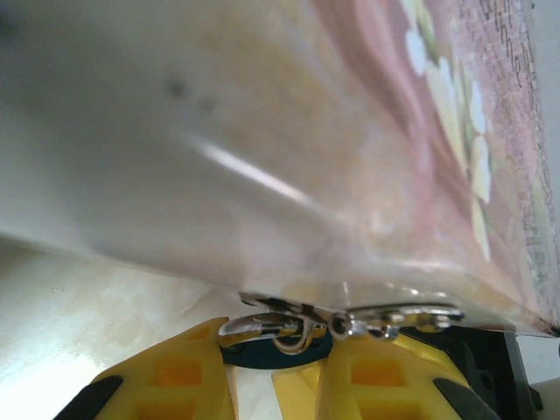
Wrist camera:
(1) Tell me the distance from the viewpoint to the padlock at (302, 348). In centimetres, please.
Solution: It's about 7.5cm away.
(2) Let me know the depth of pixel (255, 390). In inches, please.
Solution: About 7.7in.
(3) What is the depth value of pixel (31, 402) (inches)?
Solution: Looks like 4.2in.
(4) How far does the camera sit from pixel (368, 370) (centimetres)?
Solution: 7.2cm or so.
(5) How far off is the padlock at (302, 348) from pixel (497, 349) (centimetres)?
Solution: About 10.5cm, straight-line.
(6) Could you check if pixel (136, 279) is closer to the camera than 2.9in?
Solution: No
